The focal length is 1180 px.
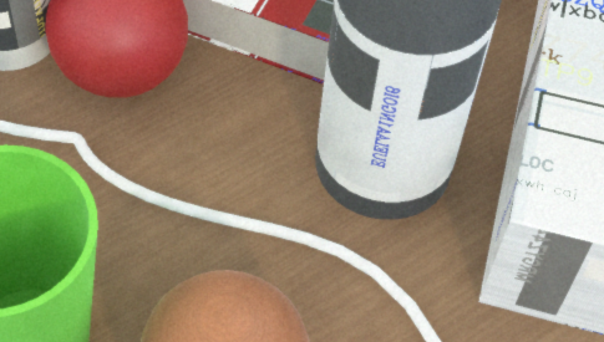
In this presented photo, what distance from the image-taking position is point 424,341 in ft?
1.665

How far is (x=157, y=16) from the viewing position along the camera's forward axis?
1.742 ft

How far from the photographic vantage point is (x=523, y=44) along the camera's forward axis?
605 mm

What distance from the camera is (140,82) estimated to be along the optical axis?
541 mm

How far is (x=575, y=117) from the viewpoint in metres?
0.495

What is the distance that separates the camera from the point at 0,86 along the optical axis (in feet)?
1.872

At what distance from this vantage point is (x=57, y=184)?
44.4 centimetres

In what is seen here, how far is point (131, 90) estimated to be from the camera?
545 mm

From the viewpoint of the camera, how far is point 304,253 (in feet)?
1.733

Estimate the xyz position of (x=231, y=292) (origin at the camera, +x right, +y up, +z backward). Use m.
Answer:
(-0.026, -0.045, -0.441)

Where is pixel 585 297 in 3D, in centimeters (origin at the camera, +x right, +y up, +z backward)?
(11.6, -5.2, -49.4)

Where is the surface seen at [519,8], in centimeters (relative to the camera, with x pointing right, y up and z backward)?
(11.3, 8.5, -61.9)
